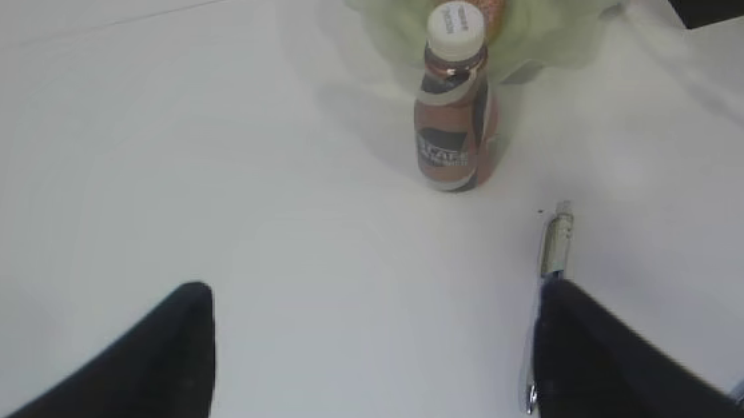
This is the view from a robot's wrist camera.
Prompt: So is the coffee bottle at 457,110 left of the fingers, or right of them?
A) left B) right
Response: B

Prompt: Can you tell how far the coffee bottle at 457,110 is from the camera?
A) 183.3 centimetres B) 40.3 centimetres C) 66.7 centimetres D) 110.6 centimetres
Response: B

